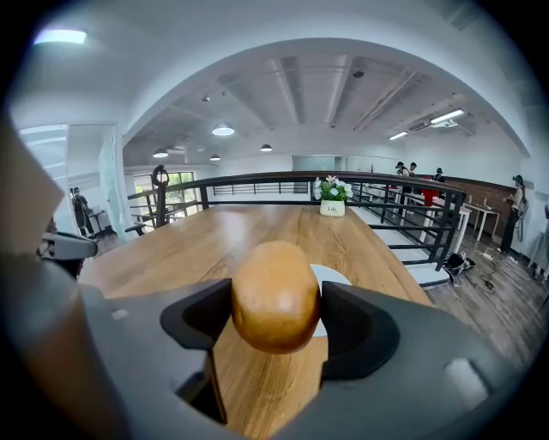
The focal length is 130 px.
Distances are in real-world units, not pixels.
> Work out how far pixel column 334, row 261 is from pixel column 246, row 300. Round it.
29 cm
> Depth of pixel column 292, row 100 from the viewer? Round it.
347 cm
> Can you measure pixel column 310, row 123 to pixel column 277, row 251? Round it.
674 cm
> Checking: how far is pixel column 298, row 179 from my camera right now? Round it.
91 cm
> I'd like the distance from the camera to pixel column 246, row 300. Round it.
7 cm
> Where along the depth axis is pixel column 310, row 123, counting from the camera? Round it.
502 cm
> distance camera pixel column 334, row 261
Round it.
30 cm
